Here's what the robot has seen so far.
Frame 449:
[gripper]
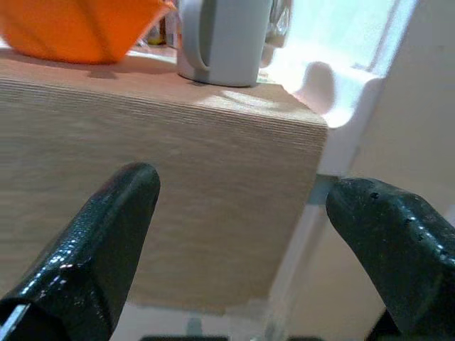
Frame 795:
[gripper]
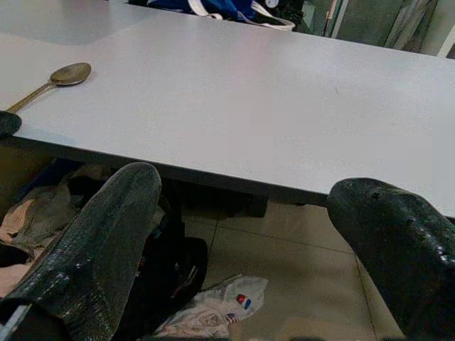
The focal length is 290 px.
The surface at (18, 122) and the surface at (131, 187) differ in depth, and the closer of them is the surface at (131, 187).
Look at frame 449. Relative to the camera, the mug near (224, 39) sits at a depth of 8.6 inches.
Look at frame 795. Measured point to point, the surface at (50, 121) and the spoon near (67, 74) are 4.3 inches apart.
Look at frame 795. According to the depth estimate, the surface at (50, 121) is 10.8 inches from the camera.
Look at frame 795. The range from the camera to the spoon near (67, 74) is 13.9 inches.
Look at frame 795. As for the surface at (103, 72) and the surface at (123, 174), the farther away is the surface at (103, 72).
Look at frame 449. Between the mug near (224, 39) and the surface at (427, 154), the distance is 6.4 inches.
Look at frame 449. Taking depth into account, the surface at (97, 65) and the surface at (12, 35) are 2.2 inches apart.
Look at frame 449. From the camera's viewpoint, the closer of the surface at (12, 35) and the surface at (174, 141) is the surface at (174, 141).
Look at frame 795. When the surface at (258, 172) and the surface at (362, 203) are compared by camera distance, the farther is the surface at (258, 172).
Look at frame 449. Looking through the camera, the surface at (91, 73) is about 7.9 inches away.
